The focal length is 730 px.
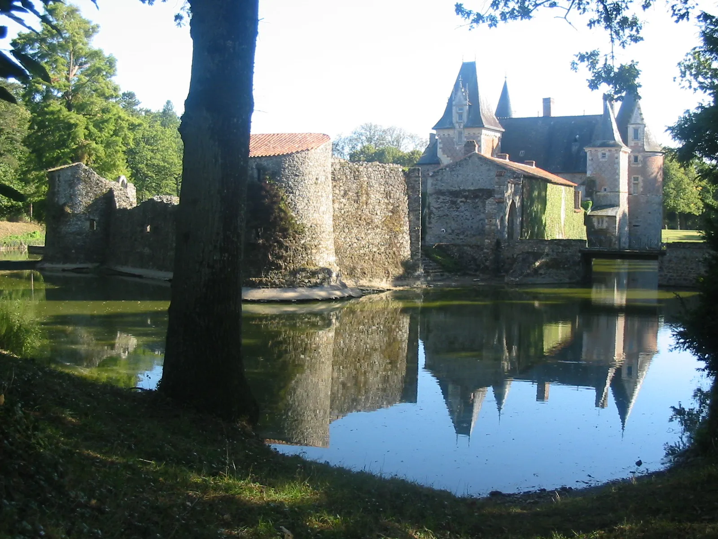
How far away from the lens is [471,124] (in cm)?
5459

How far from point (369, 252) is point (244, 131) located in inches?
795

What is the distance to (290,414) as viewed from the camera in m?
9.16

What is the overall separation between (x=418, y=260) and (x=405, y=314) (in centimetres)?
941

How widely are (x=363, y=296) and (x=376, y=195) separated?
5.31 m

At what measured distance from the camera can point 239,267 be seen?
23.5ft

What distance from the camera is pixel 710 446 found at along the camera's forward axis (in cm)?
694

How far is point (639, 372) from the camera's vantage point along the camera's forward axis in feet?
41.0

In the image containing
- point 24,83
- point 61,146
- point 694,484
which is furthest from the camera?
point 61,146

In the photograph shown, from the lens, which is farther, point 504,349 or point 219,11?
point 504,349

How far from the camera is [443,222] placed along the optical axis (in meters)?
34.8

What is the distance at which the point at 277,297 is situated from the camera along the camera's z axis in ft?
71.0

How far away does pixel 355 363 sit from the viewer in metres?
12.9

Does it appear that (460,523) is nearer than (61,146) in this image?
Yes

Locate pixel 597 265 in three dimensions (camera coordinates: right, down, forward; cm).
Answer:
(1435, -23, 4406)

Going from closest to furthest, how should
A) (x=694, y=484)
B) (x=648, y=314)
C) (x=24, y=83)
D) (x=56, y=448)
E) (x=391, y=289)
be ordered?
(x=24, y=83) < (x=56, y=448) < (x=694, y=484) < (x=648, y=314) < (x=391, y=289)

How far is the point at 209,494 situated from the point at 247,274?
17.8 metres

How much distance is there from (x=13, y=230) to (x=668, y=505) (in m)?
46.9

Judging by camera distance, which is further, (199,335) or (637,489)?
(199,335)

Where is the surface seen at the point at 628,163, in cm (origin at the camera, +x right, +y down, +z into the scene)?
(2104, -829, 5731)

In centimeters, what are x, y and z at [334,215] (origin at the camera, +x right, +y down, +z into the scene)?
(-86, -193, 2616)

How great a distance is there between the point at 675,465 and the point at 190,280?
4.98m

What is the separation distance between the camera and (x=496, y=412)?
31.7 feet
